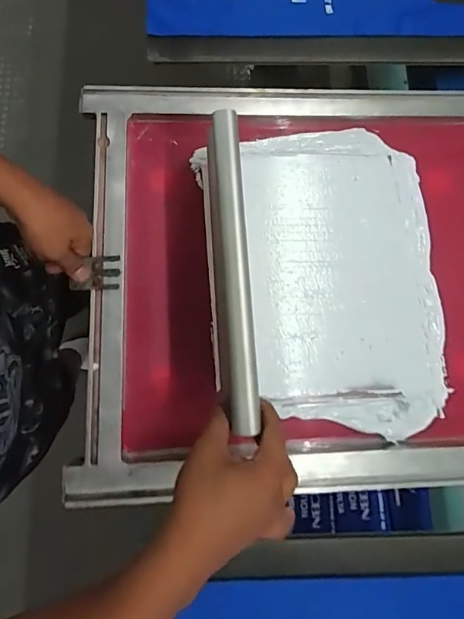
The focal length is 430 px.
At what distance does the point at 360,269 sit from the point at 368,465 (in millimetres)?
218

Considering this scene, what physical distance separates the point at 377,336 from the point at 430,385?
83mm

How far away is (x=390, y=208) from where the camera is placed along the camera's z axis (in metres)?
0.575

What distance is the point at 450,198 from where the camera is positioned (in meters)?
0.587

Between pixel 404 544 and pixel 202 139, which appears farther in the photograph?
pixel 404 544

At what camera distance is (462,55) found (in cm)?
59.6

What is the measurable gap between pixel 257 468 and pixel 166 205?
31.7 centimetres

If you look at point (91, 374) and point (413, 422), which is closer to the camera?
point (91, 374)

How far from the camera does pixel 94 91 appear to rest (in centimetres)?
49.0

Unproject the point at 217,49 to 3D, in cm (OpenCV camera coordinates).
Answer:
(-2.0, -38.3, 55.4)

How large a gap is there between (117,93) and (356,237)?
0.367 m

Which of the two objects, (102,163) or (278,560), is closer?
(102,163)

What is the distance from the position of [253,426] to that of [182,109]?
37.1 cm

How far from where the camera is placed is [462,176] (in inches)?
23.22

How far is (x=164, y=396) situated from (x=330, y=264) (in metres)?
0.268

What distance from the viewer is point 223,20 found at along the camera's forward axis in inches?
21.26

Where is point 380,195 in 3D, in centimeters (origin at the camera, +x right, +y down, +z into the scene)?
(19.8, -16.0, 57.3)

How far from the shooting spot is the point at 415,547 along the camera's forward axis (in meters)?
0.597

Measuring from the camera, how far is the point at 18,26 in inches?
50.33

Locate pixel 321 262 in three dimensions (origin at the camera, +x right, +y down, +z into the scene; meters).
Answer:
(0.113, -0.070, 0.567)

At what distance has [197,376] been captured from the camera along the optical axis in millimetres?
586
